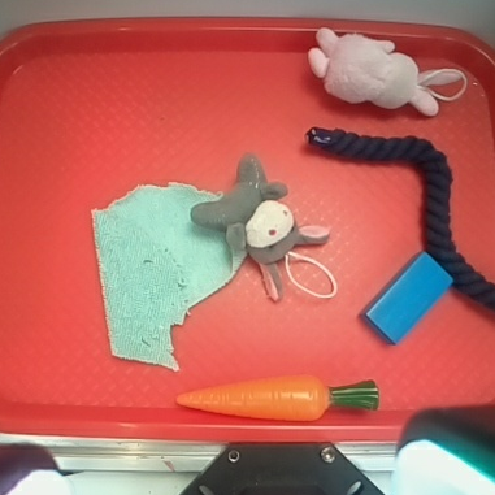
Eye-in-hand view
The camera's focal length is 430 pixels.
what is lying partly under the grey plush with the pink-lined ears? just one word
cloth
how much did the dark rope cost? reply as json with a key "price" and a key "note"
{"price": null, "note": "can't tell the price from a photo"}
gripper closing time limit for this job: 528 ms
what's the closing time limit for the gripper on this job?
the gripper closing time limit is 528 ms.
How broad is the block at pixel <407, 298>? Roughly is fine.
31 millimeters
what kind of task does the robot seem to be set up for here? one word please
sorting
